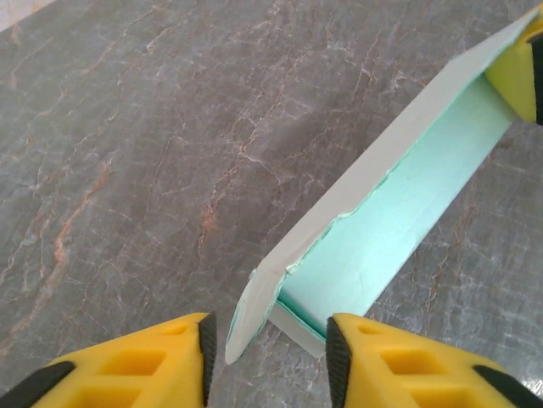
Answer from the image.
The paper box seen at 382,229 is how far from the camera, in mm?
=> 137 millimeters.
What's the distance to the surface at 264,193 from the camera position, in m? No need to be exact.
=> 0.26 meters.
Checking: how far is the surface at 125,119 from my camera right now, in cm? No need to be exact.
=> 30 centimeters.
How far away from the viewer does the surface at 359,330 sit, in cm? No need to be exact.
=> 8 centimeters.
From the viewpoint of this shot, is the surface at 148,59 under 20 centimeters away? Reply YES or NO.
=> NO.
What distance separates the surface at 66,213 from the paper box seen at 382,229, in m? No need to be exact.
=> 0.24 meters.
